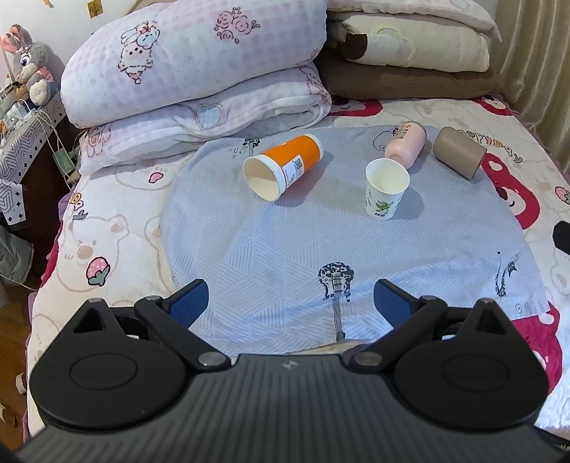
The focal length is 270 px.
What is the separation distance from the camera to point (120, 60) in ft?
1.28

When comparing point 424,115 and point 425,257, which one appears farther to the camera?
point 424,115

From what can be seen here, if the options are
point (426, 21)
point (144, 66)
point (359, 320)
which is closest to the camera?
point (359, 320)

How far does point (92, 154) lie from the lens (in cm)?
50.6

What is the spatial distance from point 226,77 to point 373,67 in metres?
0.39

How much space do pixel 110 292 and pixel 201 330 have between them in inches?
8.02

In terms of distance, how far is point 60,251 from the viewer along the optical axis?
0.44 m

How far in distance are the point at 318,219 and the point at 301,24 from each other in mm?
379

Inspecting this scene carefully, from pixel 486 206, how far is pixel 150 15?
81.6cm

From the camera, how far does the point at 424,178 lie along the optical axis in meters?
0.46

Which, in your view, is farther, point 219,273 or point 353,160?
point 353,160

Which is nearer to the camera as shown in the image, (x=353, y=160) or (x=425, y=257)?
(x=425, y=257)

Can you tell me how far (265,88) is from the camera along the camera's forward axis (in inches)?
20.45

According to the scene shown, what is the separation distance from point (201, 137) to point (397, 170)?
1.393 ft

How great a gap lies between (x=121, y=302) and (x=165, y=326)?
0.40 m

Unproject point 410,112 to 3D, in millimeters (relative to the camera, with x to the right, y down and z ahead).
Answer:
(337, -295, 633)

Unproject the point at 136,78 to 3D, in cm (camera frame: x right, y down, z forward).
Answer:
(-30.5, -28.4, 41.6)

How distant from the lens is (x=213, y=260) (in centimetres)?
39.9

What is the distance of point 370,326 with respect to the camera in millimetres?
319

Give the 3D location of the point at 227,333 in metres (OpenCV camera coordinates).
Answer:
(-0.083, 0.155, 0.331)

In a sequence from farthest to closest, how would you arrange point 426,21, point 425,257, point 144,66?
1. point 426,21
2. point 144,66
3. point 425,257

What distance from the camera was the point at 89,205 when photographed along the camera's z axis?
0.51m

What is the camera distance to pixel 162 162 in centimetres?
58.6
